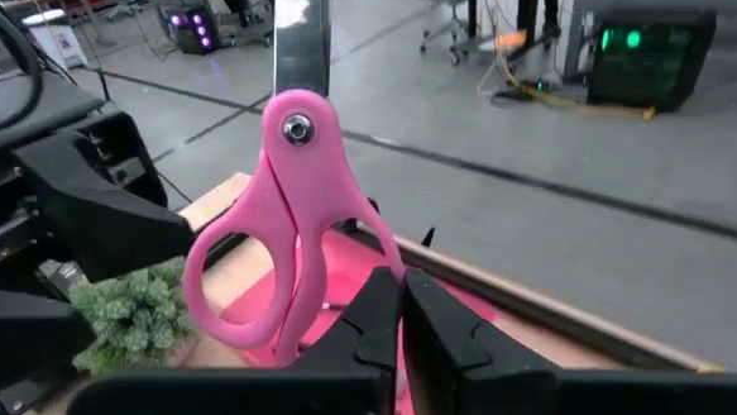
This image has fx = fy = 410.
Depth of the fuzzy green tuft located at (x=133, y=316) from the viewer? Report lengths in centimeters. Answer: approximately 41.5 cm
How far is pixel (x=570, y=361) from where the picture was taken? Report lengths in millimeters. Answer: approximately 432 mm
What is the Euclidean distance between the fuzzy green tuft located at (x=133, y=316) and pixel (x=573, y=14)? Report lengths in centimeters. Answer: approximately 305.4 cm
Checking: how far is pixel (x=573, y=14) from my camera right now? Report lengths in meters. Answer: approximately 2.673 m
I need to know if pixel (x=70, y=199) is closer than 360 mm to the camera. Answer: yes
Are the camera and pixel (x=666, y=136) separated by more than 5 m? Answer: no
